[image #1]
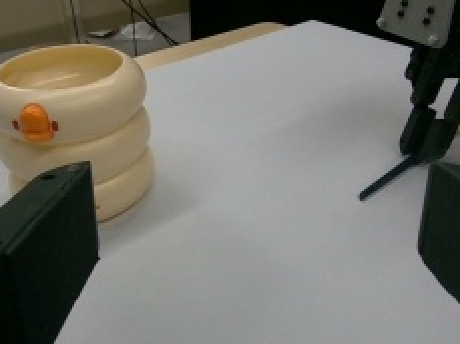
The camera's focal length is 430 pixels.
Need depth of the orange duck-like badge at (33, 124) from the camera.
9.4 in
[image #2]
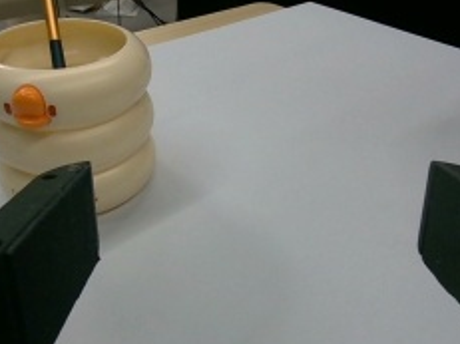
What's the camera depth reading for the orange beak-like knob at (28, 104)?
8.3 in
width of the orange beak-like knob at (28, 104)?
0.8 in
